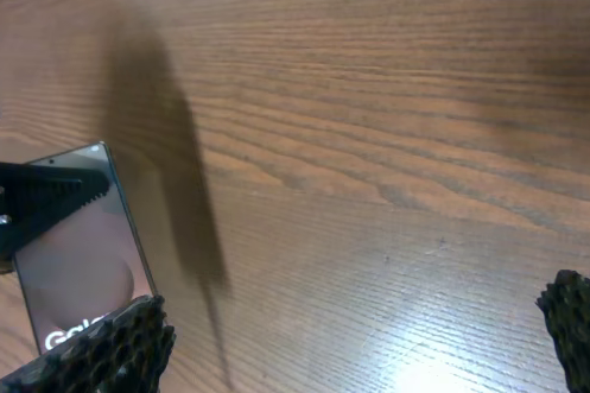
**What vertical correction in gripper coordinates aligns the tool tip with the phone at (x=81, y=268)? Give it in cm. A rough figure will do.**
The gripper should go 10 cm down.

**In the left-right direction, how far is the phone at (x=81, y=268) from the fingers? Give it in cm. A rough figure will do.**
Estimate: 18 cm to the left.

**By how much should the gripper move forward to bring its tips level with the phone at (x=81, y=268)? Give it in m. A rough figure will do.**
About 0.15 m, forward only.

